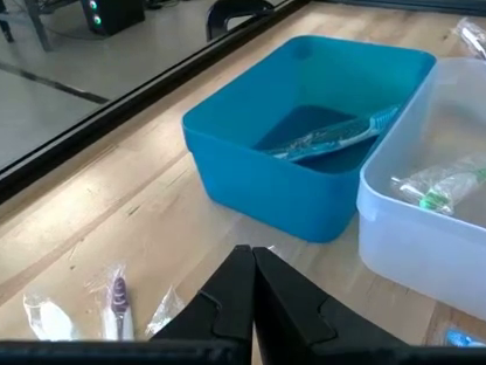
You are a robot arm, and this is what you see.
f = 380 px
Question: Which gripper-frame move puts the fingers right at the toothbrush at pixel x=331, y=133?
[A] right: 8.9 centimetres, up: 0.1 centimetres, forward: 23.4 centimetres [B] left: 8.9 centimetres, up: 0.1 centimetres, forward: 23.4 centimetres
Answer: [A] right: 8.9 centimetres, up: 0.1 centimetres, forward: 23.4 centimetres

